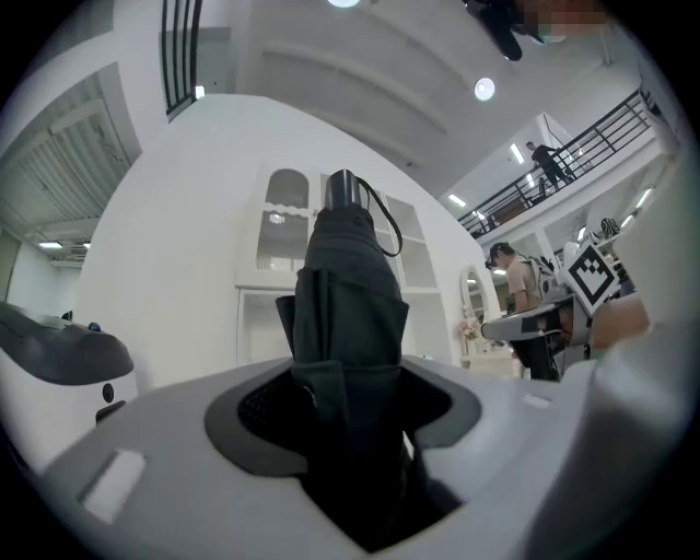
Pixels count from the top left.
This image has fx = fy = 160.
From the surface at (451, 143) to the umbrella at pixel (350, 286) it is 6592 mm.
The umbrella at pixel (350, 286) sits 88 mm from the camera.
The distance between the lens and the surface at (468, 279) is 1586 mm.
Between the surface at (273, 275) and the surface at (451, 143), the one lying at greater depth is the surface at (451, 143).
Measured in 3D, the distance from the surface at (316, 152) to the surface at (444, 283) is 1615 mm.
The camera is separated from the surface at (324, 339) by 75 mm.
